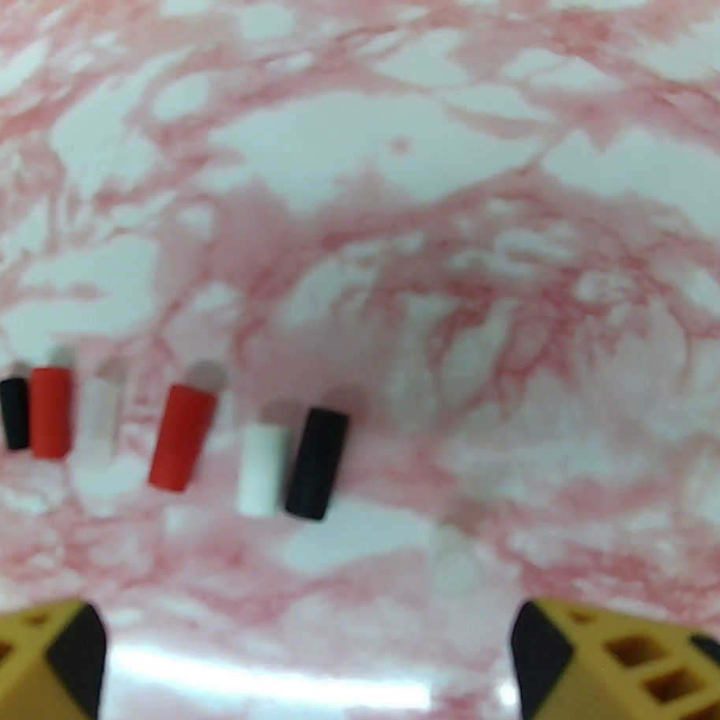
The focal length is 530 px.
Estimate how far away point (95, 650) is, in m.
0.09
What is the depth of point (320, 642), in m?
0.18
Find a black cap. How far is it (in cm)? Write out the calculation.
Position in the image: (325, 434)
Edges: (302, 518), (331, 410)
Apparent span = sqrt((331 - 302)**2 + (518 - 410)**2) = 112 px
Real span ~ 3.7 cm
Distance from the camera = focal length * real span / apparent span = 530 * 3.7 / 112 = 17.5 cm
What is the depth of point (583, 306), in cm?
17.5
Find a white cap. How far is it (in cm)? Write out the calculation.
Position in the image: (265, 442)
Edges: (258, 517), (268, 423)
Apparent span = sqrt((268 - 258)**2 + (517 - 423)**2) = 95 px
Real span ~ 3.2 cm
Distance from the camera = focal length * real span / apparent span = 530 * 3.2 / 95 = 17.9 cm
